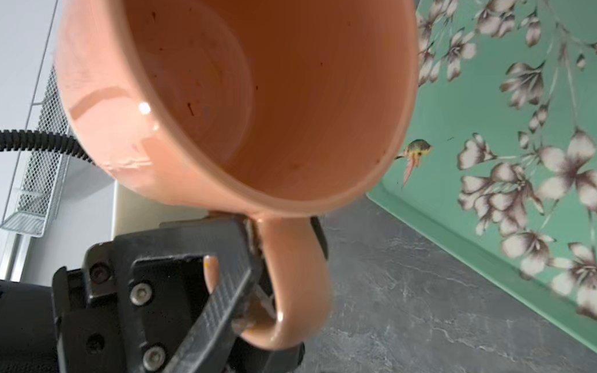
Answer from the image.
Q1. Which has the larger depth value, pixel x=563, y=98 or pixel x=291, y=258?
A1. pixel x=563, y=98

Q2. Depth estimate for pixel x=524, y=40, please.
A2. 32.4 centimeters

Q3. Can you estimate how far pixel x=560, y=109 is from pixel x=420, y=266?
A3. 17.0 centimeters

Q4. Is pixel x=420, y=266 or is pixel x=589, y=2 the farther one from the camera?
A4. pixel x=420, y=266

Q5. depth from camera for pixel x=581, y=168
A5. 26.6 centimeters

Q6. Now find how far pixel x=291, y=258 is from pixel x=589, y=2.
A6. 31.7 centimeters

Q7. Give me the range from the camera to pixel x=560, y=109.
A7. 28.6 centimeters

